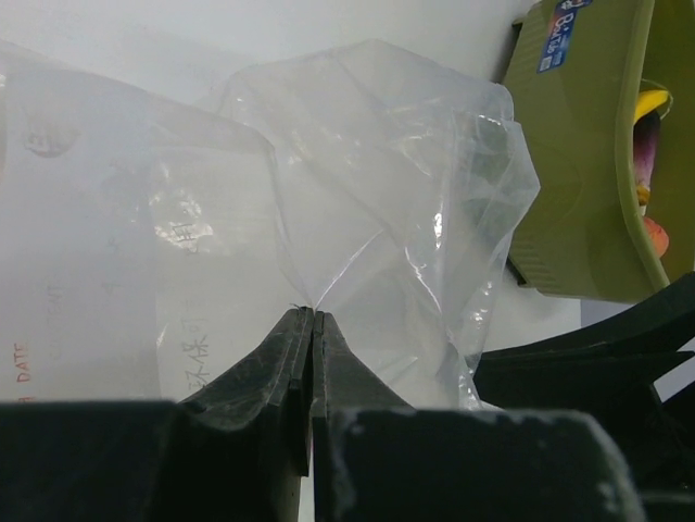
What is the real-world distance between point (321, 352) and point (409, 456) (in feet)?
0.246

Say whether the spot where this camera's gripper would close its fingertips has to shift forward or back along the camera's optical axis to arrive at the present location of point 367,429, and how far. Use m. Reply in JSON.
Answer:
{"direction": "back", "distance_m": 0.116}

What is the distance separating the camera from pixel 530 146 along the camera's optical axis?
45.5cm

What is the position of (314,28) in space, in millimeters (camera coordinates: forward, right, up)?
(374, -27, 184)

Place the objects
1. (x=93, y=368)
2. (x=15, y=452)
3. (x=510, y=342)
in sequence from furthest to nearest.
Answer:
1. (x=510, y=342)
2. (x=93, y=368)
3. (x=15, y=452)

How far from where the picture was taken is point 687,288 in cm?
20.7

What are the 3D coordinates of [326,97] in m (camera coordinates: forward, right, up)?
(0.364, -0.017, 0.126)

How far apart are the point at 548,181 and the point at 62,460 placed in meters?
0.464

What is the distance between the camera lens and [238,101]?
321mm

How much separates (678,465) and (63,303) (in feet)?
0.941

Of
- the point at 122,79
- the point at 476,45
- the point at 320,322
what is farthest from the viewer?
the point at 476,45

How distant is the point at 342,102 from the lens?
1.207ft

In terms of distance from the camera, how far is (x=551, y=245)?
47.9cm

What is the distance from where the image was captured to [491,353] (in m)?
0.234

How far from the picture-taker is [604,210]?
0.411m

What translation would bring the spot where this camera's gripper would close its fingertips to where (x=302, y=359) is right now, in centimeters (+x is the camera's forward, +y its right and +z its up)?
(-4.0, 0.0, -0.5)

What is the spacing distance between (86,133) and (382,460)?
0.891ft

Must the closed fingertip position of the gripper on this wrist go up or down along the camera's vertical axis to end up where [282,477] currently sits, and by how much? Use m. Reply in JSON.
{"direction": "down", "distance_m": 0.019}

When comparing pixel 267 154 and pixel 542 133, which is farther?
pixel 542 133

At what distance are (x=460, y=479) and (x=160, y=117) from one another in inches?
11.58

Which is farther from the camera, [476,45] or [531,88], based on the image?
[476,45]

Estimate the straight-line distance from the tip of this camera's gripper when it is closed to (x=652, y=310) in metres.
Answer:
0.159

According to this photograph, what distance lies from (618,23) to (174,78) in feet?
1.359

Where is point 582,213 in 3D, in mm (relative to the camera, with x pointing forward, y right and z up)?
(427, 209, 42)

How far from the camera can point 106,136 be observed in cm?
25.5

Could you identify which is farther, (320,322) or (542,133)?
(542,133)

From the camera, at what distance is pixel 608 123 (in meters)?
0.401
